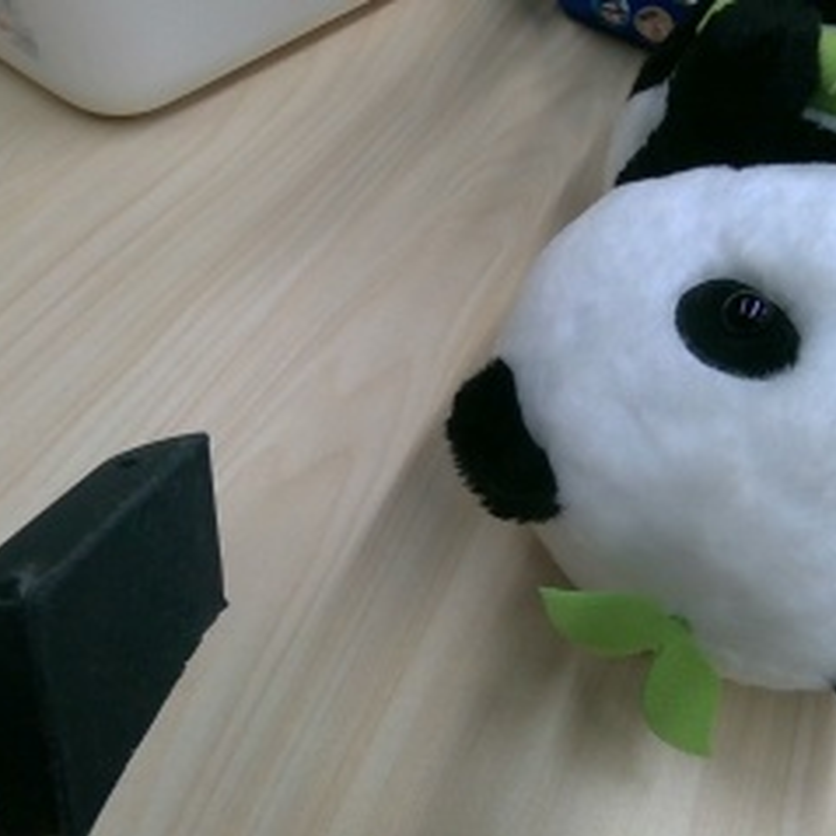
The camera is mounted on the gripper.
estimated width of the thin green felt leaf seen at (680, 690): 18 millimetres
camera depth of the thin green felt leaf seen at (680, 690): 173 millimetres
